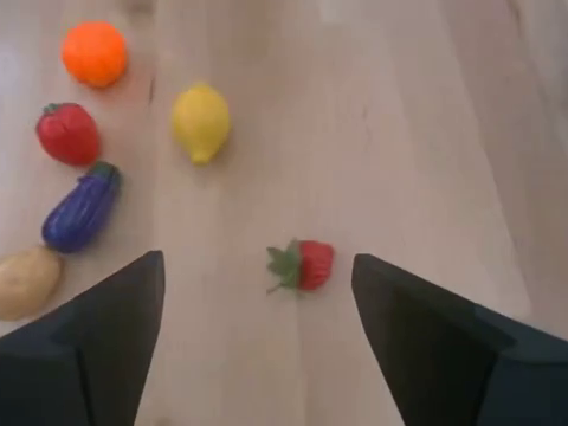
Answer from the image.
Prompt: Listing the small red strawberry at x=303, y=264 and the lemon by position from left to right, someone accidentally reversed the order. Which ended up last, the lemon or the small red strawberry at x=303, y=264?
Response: The lemon

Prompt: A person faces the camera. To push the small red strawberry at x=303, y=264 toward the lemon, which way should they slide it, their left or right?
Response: Right

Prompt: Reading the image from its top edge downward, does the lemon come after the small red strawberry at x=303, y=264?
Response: No

